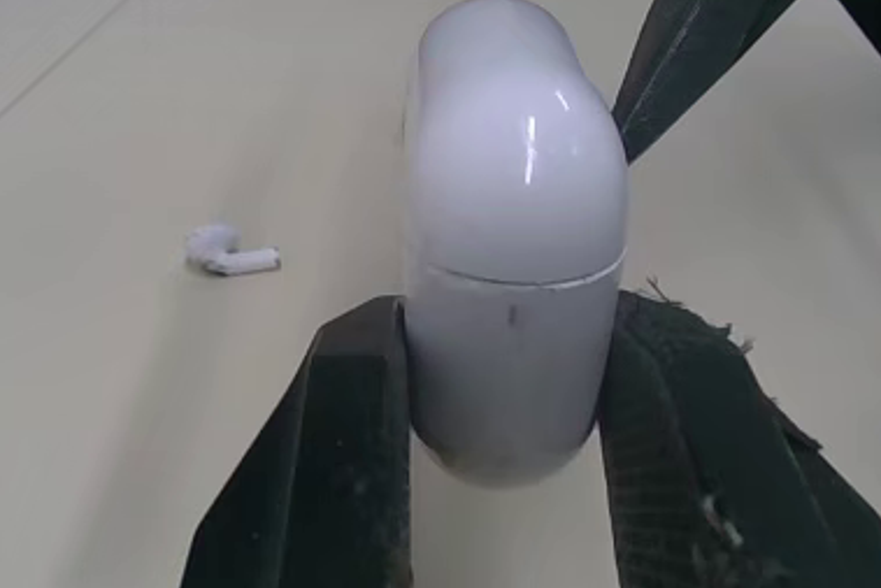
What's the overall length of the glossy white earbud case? 1.9 inches
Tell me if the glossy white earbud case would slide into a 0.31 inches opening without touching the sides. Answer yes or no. no
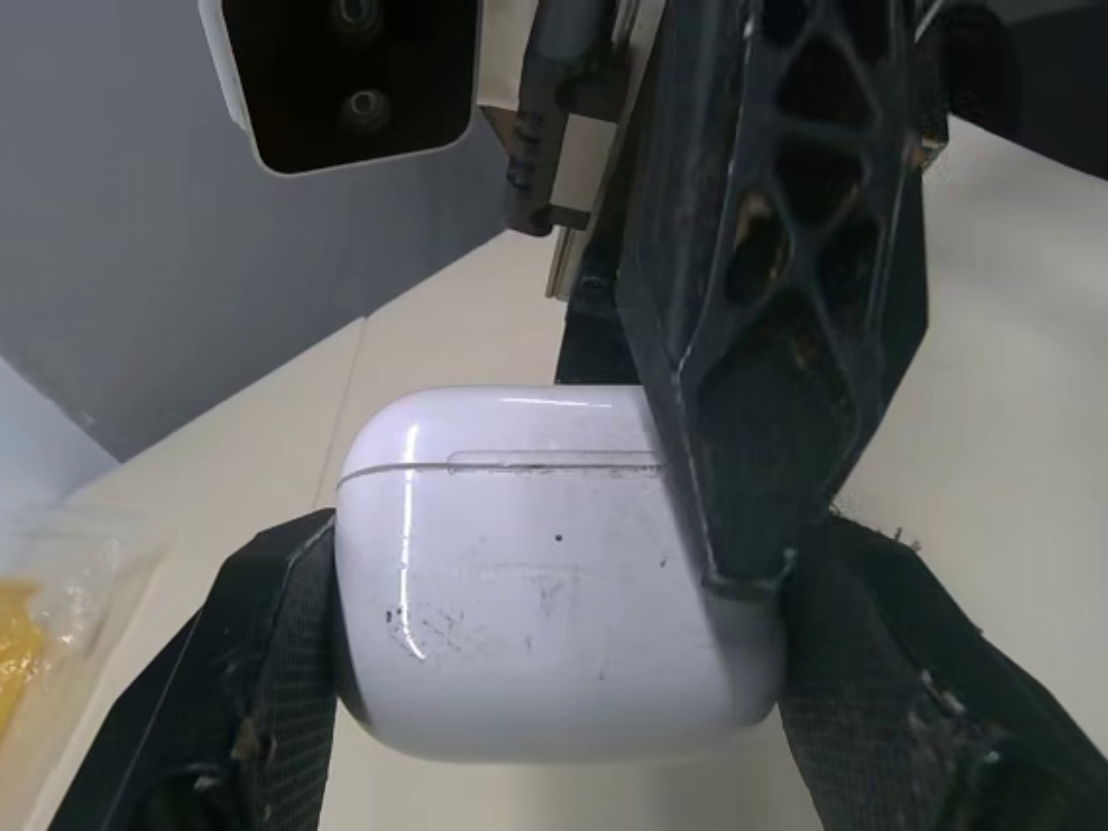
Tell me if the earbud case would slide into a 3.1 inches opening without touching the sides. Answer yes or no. yes
